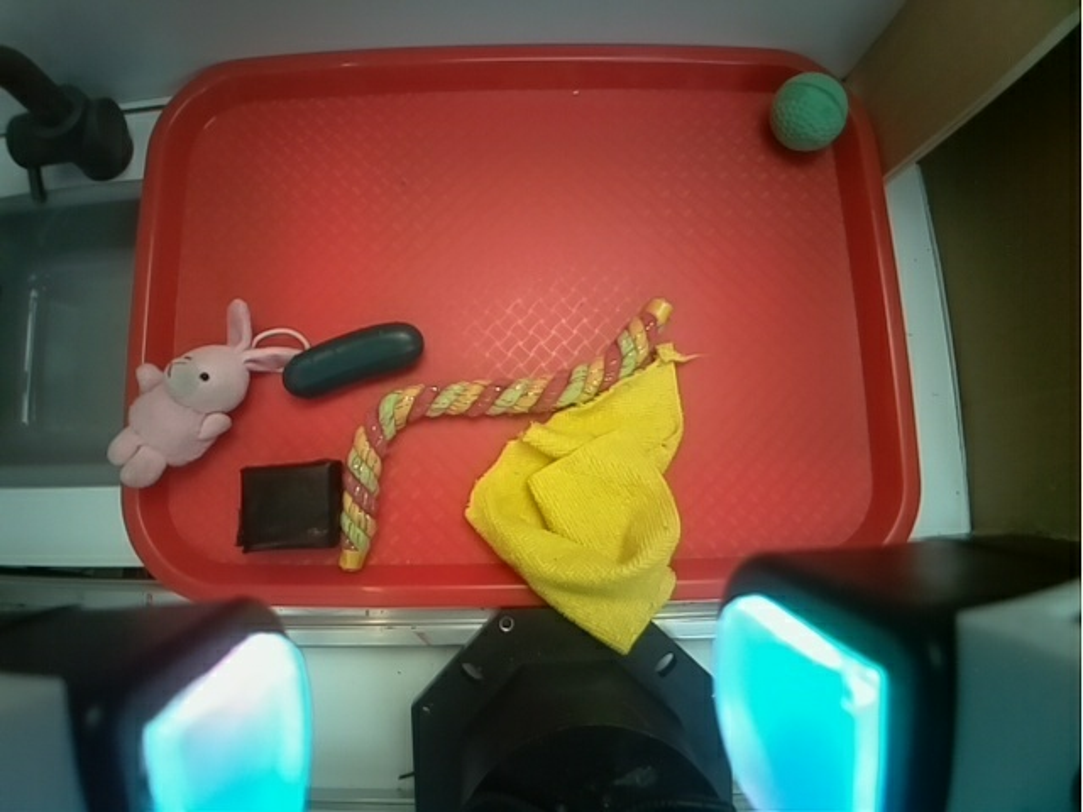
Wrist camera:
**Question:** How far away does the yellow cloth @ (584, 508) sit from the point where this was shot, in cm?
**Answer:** 25.9 centimetres

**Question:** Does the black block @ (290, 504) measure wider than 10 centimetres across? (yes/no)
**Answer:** no

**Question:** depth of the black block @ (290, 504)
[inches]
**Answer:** 10.3 inches

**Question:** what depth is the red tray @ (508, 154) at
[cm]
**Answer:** 29.8 centimetres

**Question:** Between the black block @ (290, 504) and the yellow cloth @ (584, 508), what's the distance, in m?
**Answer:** 0.138 metres

